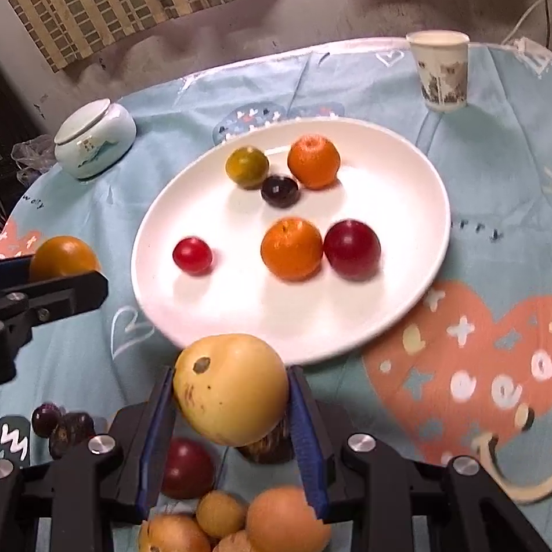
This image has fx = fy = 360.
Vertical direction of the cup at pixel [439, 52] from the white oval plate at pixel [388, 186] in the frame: up
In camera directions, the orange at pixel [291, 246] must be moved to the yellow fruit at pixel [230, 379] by 3.9 centimeters to the left, 5.3 centimeters down and 13.5 centimeters back.
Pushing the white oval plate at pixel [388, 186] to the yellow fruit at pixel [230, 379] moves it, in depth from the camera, closer
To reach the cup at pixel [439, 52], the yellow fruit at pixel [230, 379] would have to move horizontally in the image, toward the right.
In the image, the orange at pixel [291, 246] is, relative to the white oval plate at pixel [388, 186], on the left.
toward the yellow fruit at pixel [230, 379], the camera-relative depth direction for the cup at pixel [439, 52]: closer
